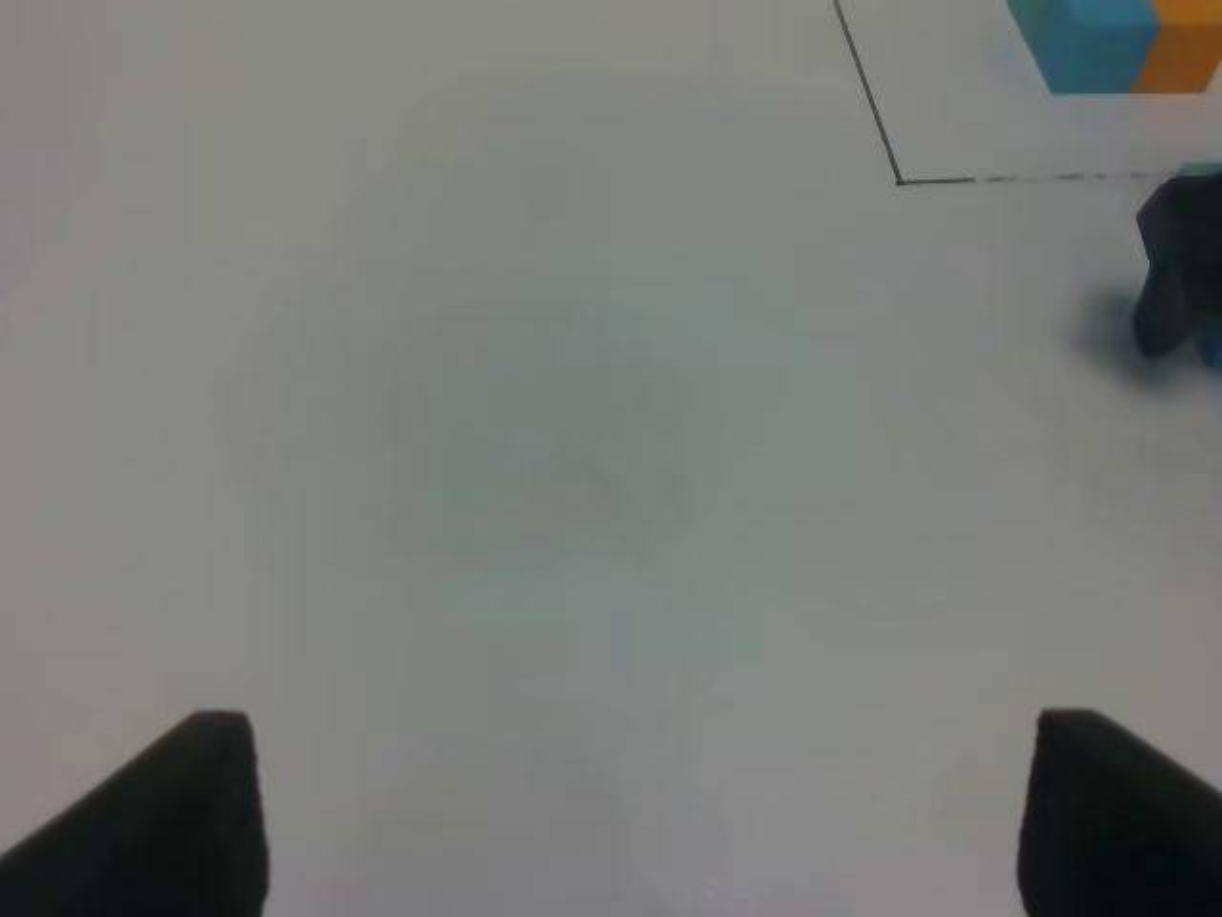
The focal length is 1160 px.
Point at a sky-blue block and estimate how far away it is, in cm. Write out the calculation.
Position in the image: (1093, 46)
Edges: (1030, 46), (1150, 46)
Apparent size = 1150 - 1030 = 120 px
Actual size ~ 5.5 cm
Depth = focal length * actual size / apparent size = 1160 * 5.5 / 120 = 53.2 cm
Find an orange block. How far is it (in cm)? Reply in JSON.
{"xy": [1186, 56], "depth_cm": 54.1}
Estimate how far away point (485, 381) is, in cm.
43.9
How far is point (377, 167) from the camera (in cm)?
50.7
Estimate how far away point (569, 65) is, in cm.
55.1
